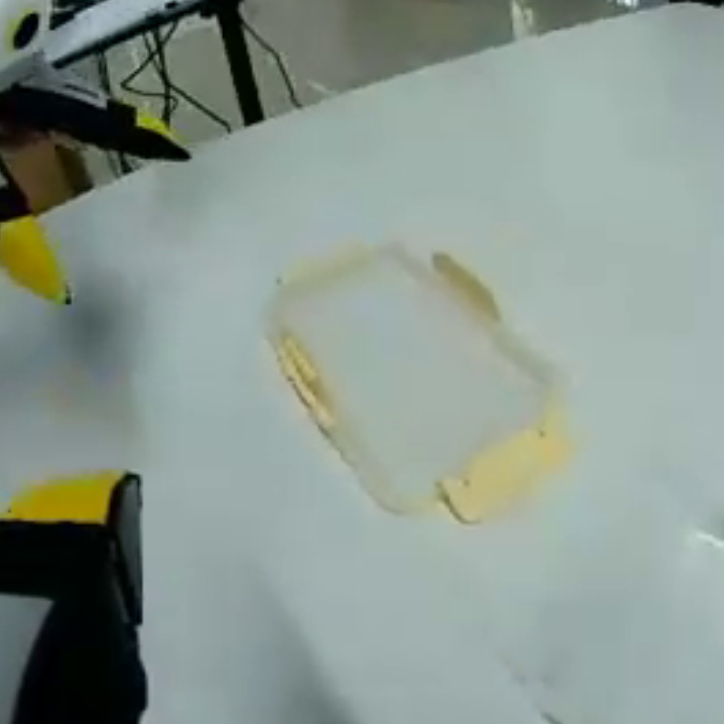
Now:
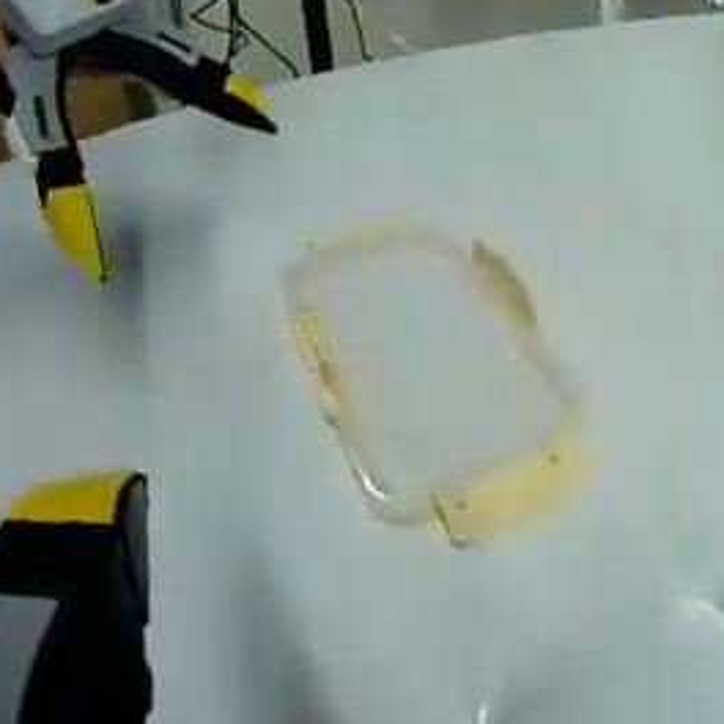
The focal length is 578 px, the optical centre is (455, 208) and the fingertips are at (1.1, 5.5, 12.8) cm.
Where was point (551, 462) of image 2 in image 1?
[540, 436]
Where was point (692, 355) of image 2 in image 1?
[650, 324]
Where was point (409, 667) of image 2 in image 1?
[439, 642]
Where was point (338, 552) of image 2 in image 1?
[354, 549]
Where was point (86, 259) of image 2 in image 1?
[47, 289]
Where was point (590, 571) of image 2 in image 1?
[593, 526]
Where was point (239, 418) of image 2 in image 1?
[238, 445]
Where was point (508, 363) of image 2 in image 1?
[483, 356]
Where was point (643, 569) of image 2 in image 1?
[641, 516]
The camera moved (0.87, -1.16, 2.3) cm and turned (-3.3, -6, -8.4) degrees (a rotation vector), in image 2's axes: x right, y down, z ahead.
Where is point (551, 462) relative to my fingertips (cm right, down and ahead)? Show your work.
Match in image 1: (540, 436)
Lens distortion: too large to triangulate
Depth ~ 22.8 cm
Right of the camera ~ 4.1 cm
Down from the camera ~ 10.9 cm
Offset = (right, down, depth) - fingertips = (4.1, 10.9, 22.8) - (1.1, 5.5, 12.8) = (3.0, 5.4, 10.0) cm
If I closed now, would that point be between the fingertips? no
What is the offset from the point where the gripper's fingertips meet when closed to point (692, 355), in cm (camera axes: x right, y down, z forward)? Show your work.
Match in image 1: (650, 324)
Lens distortion: too large to triangulate
Depth ~ 27.3 cm
Right of the camera ~ 12.2 cm
Down from the camera ~ 7.5 cm
Offset = (right, down, depth) - fingertips = (12.2, 7.5, 27.3) - (1.1, 5.5, 12.8) = (11.1, 2.0, 14.5) cm
If I closed now, would that point be between the fingertips? no
